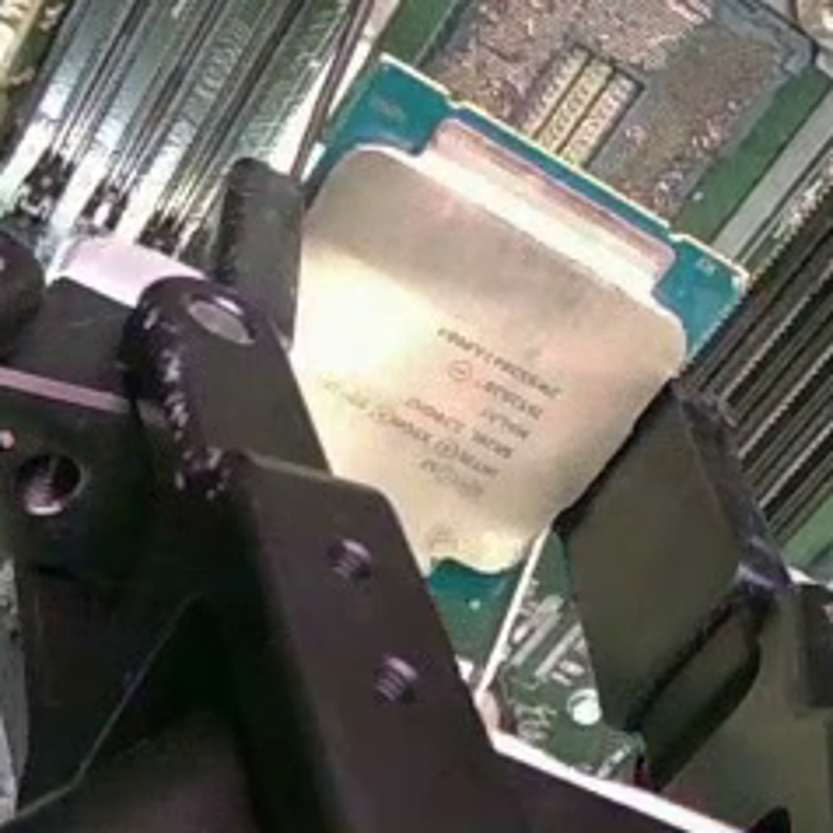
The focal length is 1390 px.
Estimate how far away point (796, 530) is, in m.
0.263
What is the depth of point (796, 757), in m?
0.100
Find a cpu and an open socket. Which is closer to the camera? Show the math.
Cpu: at (491, 344), depth ≈ 14.5 cm
Open socket: at (624, 8), depth ≈ 21.5 cm
Depths: 14.5 < 21.5
Closer to the camera: cpu
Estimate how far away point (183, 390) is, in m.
0.101
